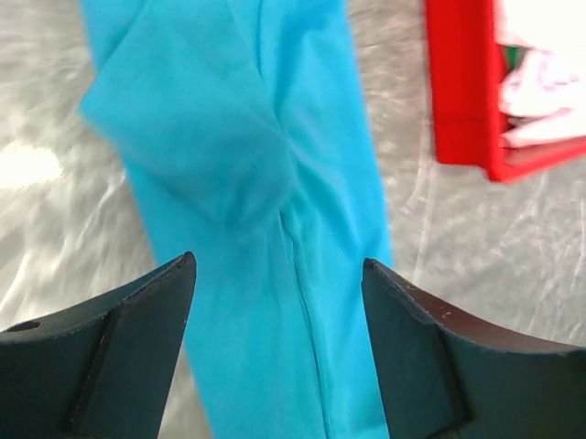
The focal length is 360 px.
Operator: Where along the depth axis is pixel (18, 76), counting from the camera?
Robot: 20.2 cm
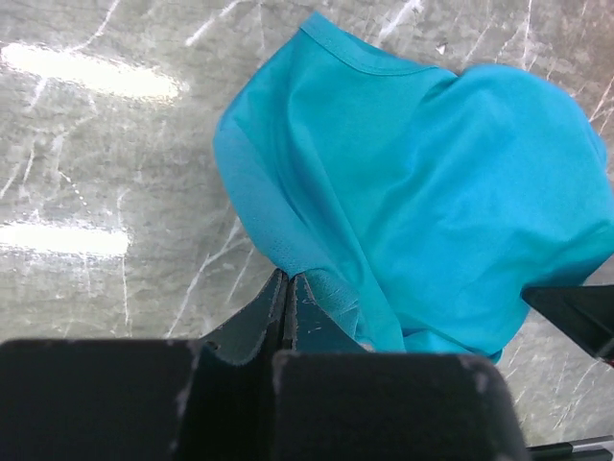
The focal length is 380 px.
Operator: Where along the depth axis is pixel (115, 124), counting from the camera?
Robot: 23.9 cm
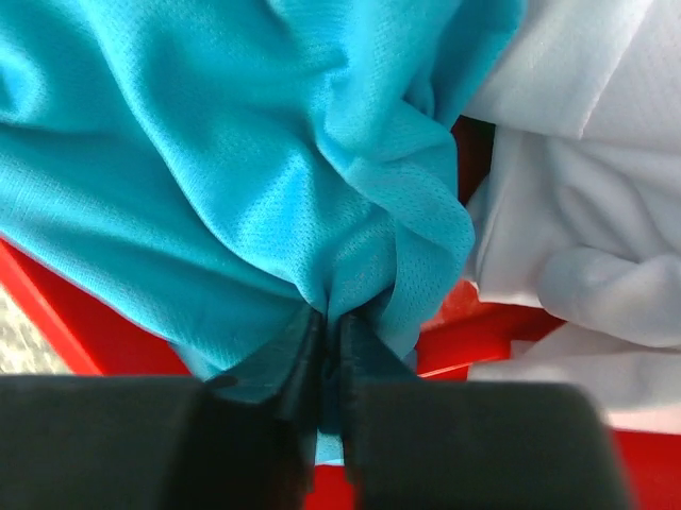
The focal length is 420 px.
Operator: Where along the depth axis is pixel (68, 98), counting from the camera?
Robot: 10.6 cm
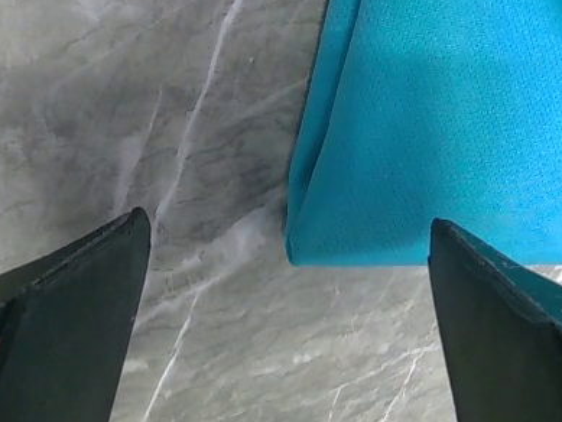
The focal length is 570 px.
Operator: Where along the depth axis is pixel (26, 184), counting from the camera?
Robot: 14.3 cm
